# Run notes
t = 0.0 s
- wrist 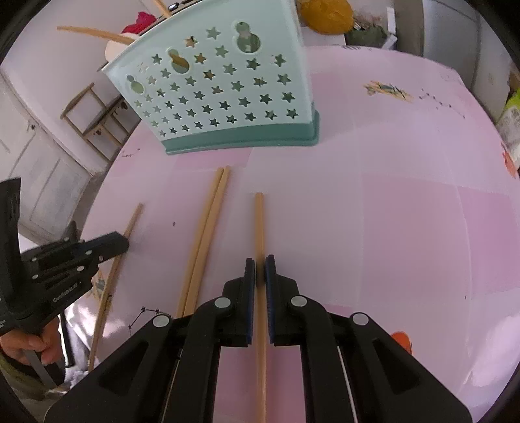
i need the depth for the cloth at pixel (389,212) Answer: 115 mm.
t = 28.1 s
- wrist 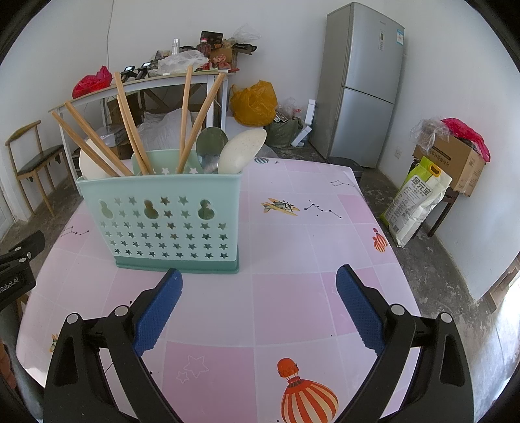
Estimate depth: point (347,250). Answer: 285 mm.
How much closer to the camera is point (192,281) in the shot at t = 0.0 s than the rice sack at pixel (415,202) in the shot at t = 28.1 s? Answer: 682 mm.
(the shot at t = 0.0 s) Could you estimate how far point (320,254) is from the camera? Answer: 119 mm.
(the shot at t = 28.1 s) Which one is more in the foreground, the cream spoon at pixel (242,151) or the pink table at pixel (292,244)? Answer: The cream spoon.
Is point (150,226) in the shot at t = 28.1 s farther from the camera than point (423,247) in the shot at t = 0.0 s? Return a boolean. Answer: True
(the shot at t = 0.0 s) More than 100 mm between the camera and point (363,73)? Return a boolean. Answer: True
